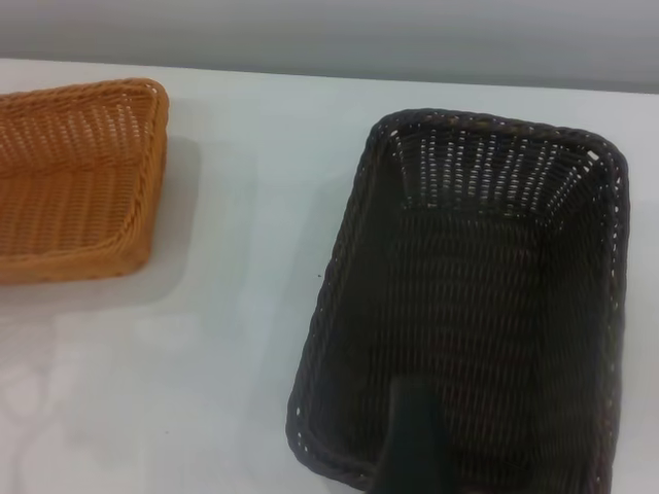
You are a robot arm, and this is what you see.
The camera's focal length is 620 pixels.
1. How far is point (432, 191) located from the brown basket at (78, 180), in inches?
~14.2 inches.
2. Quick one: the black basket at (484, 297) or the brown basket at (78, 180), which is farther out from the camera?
The brown basket.
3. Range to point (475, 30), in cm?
~70.1 centimeters.
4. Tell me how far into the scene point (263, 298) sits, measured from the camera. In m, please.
~0.563 meters.
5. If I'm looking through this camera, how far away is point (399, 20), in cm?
~70.7 centimeters.
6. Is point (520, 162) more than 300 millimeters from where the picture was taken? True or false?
True.
